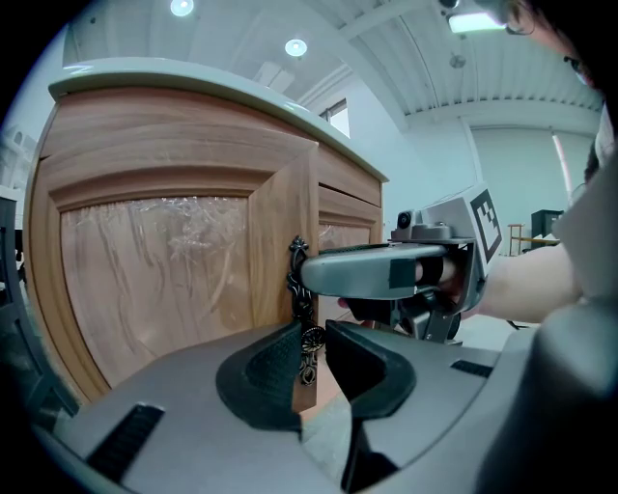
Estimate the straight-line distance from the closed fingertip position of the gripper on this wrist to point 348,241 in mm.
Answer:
182

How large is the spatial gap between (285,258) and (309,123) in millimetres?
185

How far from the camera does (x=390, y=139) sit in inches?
89.80

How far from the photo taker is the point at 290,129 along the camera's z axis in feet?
0.52

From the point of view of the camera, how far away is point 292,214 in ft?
0.33

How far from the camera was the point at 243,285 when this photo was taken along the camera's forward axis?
0.10m

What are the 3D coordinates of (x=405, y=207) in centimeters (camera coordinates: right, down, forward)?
(167.2, -73.3, 229.3)

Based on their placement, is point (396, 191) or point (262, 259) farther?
point (396, 191)

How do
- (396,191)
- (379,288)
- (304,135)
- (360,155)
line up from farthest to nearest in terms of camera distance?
(396,191) > (360,155) > (304,135) > (379,288)

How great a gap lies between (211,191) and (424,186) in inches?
115.37

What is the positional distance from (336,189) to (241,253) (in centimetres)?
19.1

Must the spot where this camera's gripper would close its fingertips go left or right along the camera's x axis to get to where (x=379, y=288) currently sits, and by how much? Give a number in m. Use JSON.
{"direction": "right", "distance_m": 0.035}

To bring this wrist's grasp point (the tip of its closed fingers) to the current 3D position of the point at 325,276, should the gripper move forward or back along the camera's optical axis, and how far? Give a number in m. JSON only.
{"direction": "back", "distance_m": 0.024}

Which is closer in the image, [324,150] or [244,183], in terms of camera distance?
[244,183]

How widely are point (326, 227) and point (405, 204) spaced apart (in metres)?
2.75

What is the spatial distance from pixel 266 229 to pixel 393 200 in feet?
9.69

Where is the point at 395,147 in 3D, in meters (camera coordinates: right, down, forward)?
(1.624, -1.966, 2.249)

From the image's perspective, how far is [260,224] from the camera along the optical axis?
0.340ft

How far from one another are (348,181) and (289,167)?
0.590 feet

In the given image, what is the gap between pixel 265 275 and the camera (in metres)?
0.10

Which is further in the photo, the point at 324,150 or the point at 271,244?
the point at 324,150

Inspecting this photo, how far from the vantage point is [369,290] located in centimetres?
8.6

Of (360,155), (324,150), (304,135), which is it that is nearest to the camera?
(304,135)

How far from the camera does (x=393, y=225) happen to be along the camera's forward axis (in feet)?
8.13

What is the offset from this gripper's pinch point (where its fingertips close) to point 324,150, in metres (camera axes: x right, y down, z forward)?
(0.014, -0.207, 0.093)

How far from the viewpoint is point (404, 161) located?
7.172 feet

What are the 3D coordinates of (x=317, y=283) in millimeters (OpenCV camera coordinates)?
(4, 21, 86)
